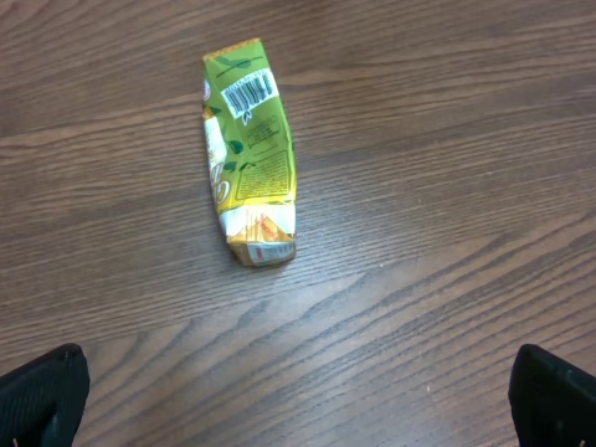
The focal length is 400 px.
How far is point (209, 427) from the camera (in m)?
0.24
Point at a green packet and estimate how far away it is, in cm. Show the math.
Position in the image: (247, 157)
Opposite edges: (238, 44), (263, 266)
Size in pixels = sqrt((263 - 238)^2 + (266 - 44)^2) = 223 px
Actual size: about 13.7 cm
Distance = focal length * actual size / size in pixels = 400 * 13.7 / 223 = 24.6 cm
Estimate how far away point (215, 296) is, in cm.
26.5
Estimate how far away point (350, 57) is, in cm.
32.3
